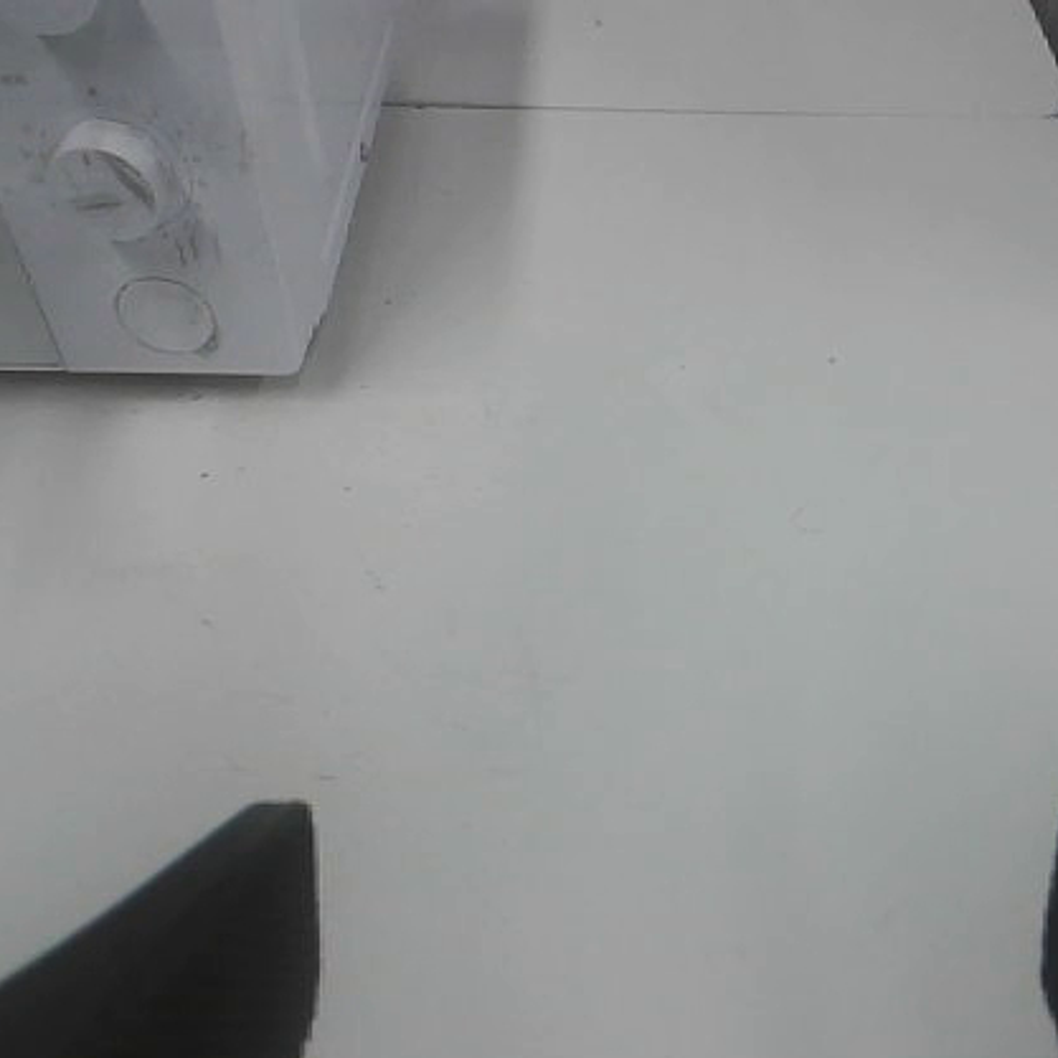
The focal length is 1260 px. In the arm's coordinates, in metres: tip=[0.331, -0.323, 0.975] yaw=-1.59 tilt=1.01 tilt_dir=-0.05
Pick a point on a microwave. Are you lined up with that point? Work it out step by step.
Microwave: pixel (254, 153)
Where the gripper would land, going straight down: below the image
Gap right in the image ~ -0.135 m
Gap up in the image ~ 0.335 m
Image right, in the arm's axes = (cos(yaw), sin(yaw)) = (cos(-1.59), sin(-1.59)) = (-0.019, -1.000)
Image up, in the arm's axes = (-sin(yaw), cos(yaw)) = (1.000, -0.019)
Move = gap right * image right + gap up * image up = -0.135 * (-0.019, -1.000) + 0.335 * (1.000, -0.019) = (0.338, 0.129) m
Target = tip + move = (0.331, -0.323) + (0.338, 0.129) = (0.669, -0.194) m
Distance to move = sqrt(0.338**2 + 0.129**2) = 0.362 m
Lined up (within 0.02 m)? 0.362 >= 0.02, so no
